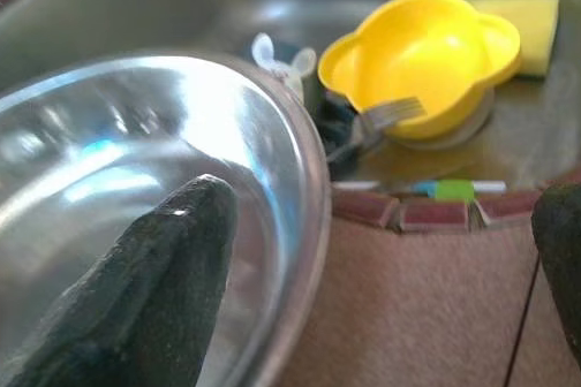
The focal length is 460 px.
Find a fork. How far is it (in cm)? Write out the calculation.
Pixel: (368, 127)
Opposite edges: (361, 113), (379, 141)
Apparent size = sqrt((379 - 361)**2 + (141 - 113)**2) = 33 px
True size ~ 2.4 cm
Depth = focal length * true size / apparent size = 460 * 2.4 / 33 = 33.5 cm
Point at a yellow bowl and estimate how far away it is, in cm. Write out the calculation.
Pixel: (427, 46)
Opposite edges: (377, 10), (472, 112)
Apparent size = sqrt((472 - 377)**2 + (112 - 10)**2) = 139 px
True size ~ 10.9 cm
Depth = focal length * true size / apparent size = 460 * 10.9 / 139 = 36.1 cm
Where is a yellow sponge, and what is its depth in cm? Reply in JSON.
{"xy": [534, 13], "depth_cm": 38.5}
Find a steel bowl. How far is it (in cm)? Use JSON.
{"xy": [91, 144], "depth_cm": 17.1}
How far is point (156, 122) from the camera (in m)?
0.17
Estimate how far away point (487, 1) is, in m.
0.41
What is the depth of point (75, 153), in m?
0.17
